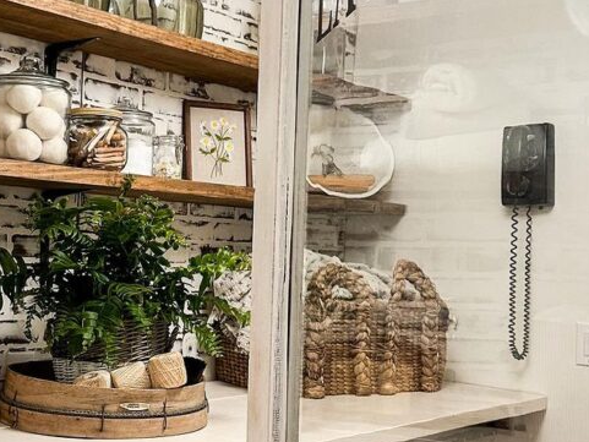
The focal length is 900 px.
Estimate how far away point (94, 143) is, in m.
2.111
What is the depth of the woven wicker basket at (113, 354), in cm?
191.5
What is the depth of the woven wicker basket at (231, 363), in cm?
257.4
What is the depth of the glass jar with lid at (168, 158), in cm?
254.1
